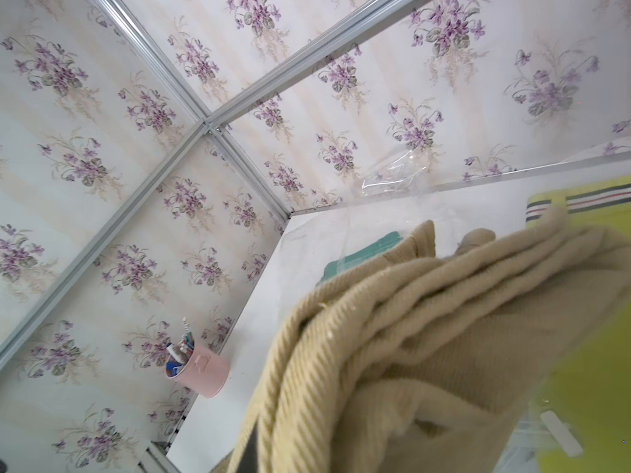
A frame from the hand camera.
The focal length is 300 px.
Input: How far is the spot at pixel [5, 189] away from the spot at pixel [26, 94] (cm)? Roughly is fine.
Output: 19 cm
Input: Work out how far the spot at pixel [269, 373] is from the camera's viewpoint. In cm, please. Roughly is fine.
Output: 7 cm
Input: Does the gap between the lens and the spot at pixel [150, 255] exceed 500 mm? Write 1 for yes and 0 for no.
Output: 1
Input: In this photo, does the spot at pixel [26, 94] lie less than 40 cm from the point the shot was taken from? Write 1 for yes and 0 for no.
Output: 0
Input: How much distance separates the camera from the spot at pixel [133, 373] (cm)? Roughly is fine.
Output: 72 cm
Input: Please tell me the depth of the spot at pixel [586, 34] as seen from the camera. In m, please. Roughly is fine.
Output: 0.48 m
